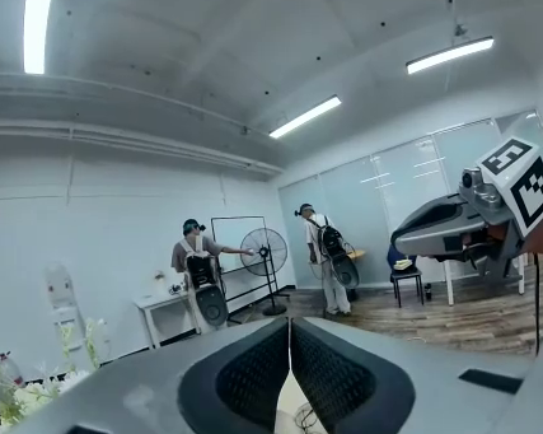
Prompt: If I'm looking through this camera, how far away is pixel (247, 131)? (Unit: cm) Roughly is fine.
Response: 289

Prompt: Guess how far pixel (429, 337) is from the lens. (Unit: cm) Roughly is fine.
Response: 124

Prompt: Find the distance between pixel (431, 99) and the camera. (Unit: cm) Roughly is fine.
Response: 239

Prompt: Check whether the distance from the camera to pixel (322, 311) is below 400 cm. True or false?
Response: true

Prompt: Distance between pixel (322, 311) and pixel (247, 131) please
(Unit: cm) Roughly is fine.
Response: 301

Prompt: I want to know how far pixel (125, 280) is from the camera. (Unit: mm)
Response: 2111

